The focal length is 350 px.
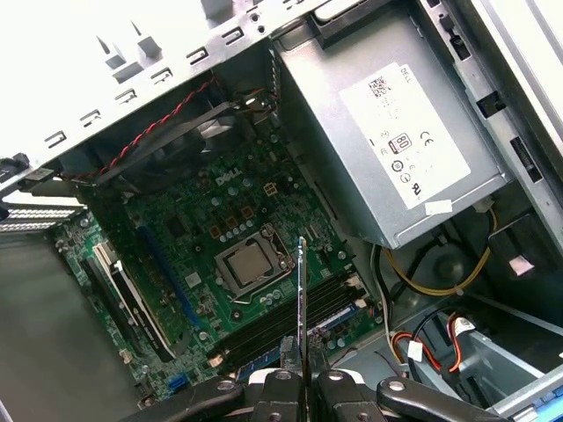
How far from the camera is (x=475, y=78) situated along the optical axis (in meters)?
0.19

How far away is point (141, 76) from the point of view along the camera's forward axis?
0.608 feet

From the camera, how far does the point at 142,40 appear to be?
12.95 inches

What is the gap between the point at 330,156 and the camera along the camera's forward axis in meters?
0.23

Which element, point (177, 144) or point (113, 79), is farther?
point (113, 79)

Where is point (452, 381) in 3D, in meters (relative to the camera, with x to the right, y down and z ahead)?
(0.133, 0.128, 0.266)

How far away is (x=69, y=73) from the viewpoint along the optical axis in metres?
0.35

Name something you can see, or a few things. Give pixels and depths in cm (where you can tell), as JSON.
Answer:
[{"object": "grey power supply", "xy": [388, 132], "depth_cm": 20.0}, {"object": "processor socket", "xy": [252, 265], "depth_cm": 33.6}, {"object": "ram", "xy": [301, 325]}]

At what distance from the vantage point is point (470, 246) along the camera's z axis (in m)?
0.34

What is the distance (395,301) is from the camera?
352 mm

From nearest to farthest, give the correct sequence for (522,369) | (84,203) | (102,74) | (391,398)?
1. (391,398)
2. (522,369)
3. (84,203)
4. (102,74)

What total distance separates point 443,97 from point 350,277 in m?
0.19

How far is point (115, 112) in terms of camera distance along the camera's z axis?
18.5 centimetres

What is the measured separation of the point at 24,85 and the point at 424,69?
1.261ft

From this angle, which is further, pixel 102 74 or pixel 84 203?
pixel 102 74

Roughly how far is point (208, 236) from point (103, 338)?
142mm

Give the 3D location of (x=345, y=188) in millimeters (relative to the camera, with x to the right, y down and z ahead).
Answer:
(44, -18, 236)

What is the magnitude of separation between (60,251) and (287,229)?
0.728 ft
